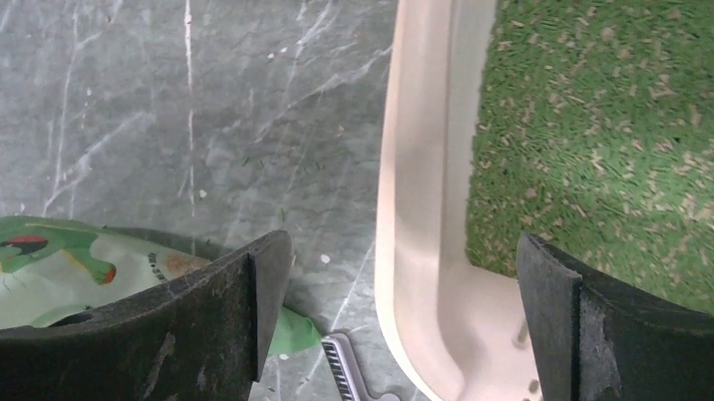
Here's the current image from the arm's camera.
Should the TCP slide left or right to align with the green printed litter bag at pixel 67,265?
Should be left.
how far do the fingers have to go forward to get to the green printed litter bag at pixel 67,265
It's 1 inch.
